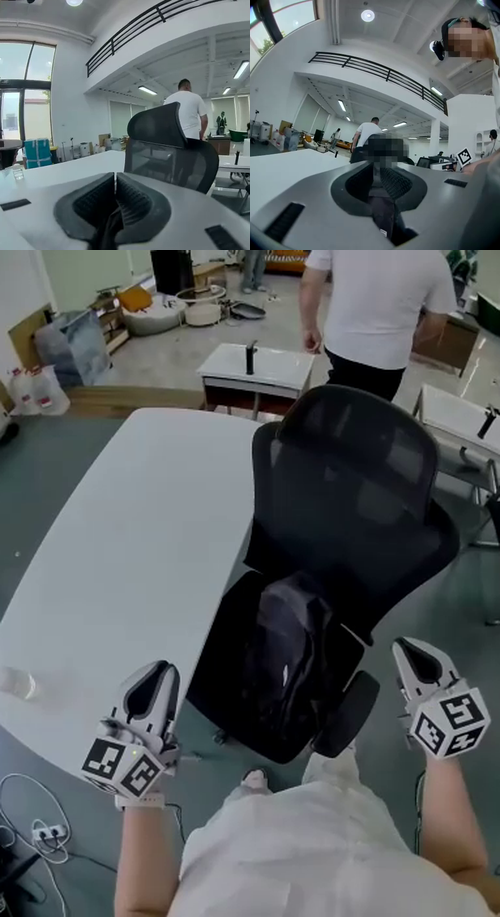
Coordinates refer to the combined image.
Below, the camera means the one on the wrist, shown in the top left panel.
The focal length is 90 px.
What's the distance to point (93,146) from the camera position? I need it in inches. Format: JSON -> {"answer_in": 134.5}
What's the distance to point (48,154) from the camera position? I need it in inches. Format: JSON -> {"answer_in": 65.6}
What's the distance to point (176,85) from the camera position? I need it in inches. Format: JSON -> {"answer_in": 136.1}
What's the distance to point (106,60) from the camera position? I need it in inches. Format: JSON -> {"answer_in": 96.2}
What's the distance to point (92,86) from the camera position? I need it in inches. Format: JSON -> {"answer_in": 106.7}
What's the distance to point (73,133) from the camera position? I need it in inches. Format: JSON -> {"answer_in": 114.8}
